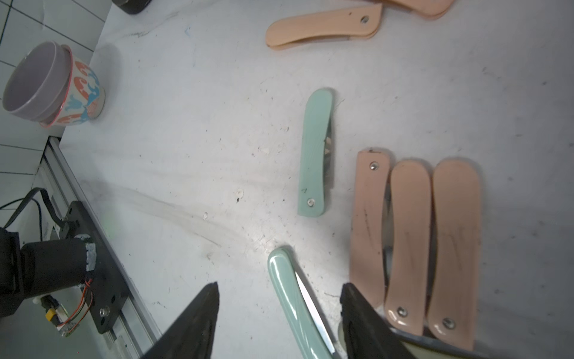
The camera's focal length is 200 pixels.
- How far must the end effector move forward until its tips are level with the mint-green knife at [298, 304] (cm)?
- 3.5 cm ahead.
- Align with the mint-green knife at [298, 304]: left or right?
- right
